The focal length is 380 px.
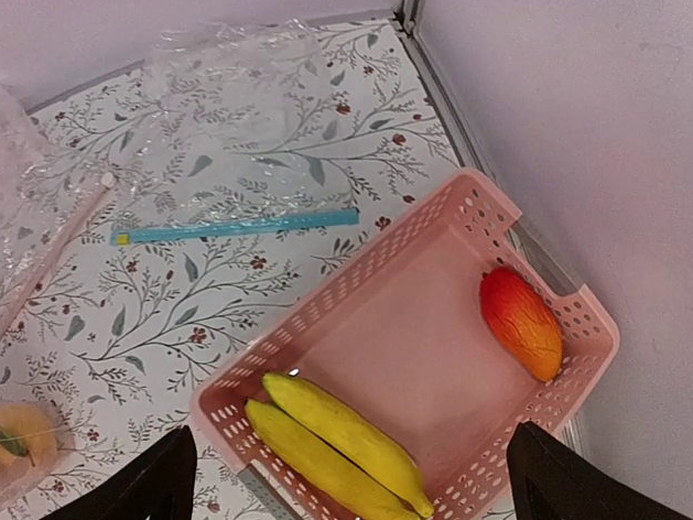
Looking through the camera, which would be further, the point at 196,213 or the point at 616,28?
the point at 196,213

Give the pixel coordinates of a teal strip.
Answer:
(236,227)

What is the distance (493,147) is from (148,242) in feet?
1.342

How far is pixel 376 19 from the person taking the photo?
481mm

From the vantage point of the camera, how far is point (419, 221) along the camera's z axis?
316mm

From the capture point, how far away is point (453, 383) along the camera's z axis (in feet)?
1.053

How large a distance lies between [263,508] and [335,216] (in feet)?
0.945

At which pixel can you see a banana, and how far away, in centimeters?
[336, 439], 27.1 centimeters

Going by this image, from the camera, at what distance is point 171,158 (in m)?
0.384

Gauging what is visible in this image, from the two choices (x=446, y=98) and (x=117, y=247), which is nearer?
(x=117, y=247)

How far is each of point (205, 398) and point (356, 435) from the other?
0.119 meters

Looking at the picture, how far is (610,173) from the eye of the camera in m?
0.252

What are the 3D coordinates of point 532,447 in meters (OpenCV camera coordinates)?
(0.047, 0.048, 0.079)

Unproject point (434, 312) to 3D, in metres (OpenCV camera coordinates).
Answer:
(0.082, 0.048, 0.340)

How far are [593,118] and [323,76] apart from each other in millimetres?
310

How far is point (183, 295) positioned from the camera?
340 millimetres

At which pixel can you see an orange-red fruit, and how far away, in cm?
(523,321), 29.3 cm

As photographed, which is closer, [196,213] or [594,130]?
[594,130]

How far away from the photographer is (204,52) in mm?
432

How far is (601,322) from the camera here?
0.861 ft

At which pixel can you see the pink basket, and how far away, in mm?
(478, 201), 307 mm
